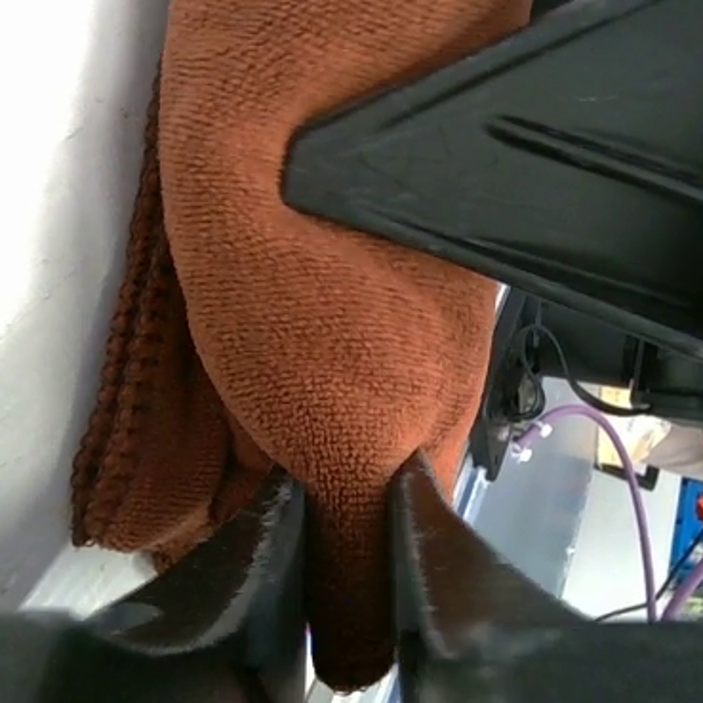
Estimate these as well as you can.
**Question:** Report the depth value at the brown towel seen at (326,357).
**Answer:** 4.6 inches.

